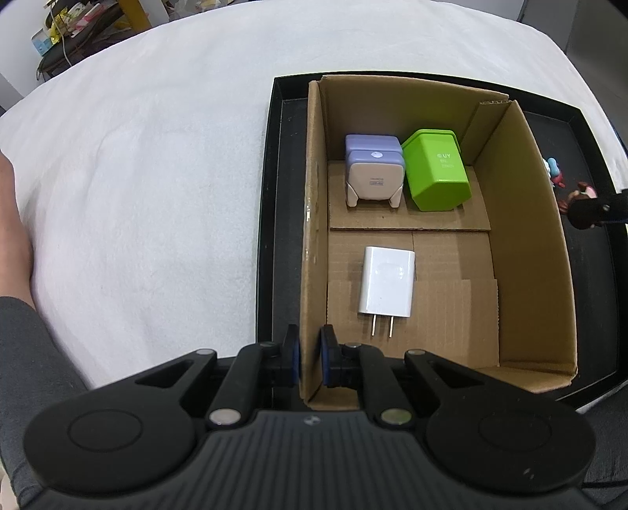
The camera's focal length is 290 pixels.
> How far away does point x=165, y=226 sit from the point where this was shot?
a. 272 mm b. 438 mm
a. 272 mm
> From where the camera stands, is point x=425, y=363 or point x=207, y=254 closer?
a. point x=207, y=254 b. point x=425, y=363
b. point x=425, y=363
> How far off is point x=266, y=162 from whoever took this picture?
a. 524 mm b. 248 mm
b. 248 mm
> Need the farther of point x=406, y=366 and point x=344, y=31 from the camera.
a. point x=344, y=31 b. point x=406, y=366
a. point x=344, y=31
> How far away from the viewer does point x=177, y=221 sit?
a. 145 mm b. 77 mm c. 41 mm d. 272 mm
d. 272 mm
